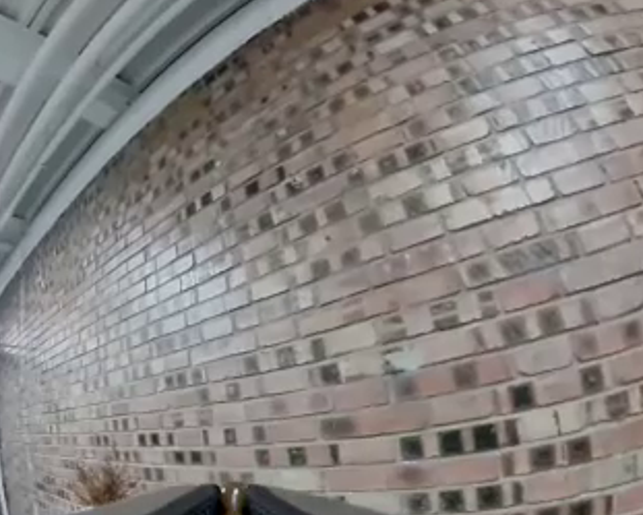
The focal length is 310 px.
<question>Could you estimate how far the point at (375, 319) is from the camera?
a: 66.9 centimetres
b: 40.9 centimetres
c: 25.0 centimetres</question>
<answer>a</answer>
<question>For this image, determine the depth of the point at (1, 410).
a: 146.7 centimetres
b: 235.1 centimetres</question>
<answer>a</answer>
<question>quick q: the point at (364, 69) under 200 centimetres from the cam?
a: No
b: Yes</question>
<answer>b</answer>
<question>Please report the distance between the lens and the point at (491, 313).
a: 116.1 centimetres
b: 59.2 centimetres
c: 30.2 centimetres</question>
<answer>b</answer>
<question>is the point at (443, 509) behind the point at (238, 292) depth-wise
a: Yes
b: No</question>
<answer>b</answer>
